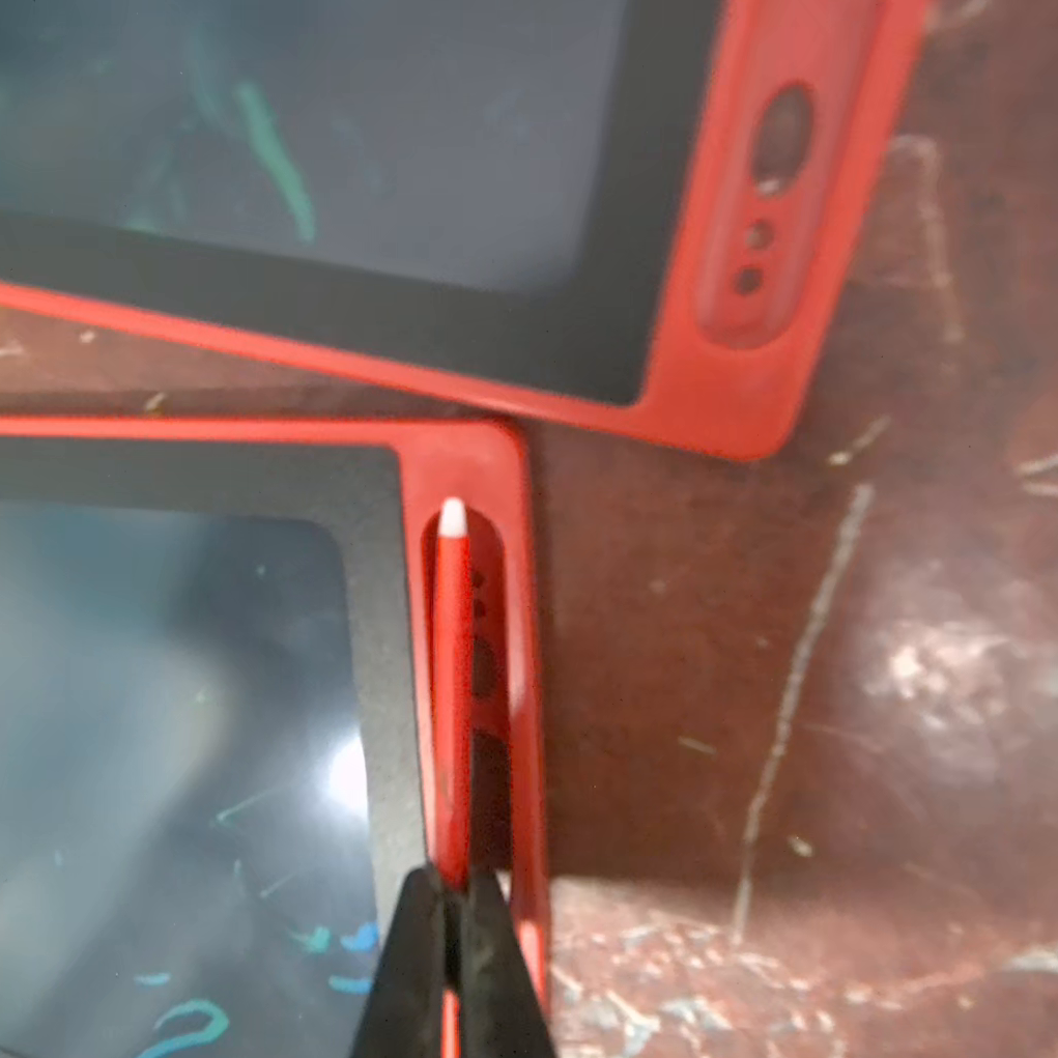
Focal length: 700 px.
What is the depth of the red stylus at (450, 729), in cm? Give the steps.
Actual size: about 4.5 cm
Endpoints: (448, 884), (454, 498)
Apparent size = sqrt((454 - 448)^2 + (884 - 498)^2) = 386 px
Distance from the camera = focal length * actual size / apparent size = 700 * 4.5 / 386 = 8.2 cm
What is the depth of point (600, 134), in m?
0.069
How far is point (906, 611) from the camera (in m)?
0.076
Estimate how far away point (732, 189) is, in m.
0.067
